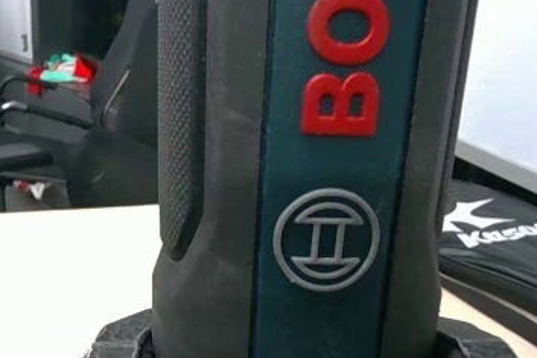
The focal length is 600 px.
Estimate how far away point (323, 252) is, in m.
0.065
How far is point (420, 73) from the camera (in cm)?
6.2
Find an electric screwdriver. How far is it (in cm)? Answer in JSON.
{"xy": [314, 20], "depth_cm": 5.9}
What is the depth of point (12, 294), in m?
0.462
